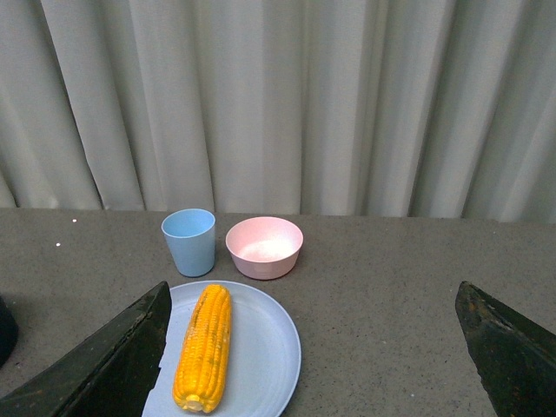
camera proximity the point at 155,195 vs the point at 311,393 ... the point at 311,393
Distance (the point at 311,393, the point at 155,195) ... 49.1 cm
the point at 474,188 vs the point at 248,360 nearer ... the point at 248,360
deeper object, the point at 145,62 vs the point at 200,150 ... the point at 200,150
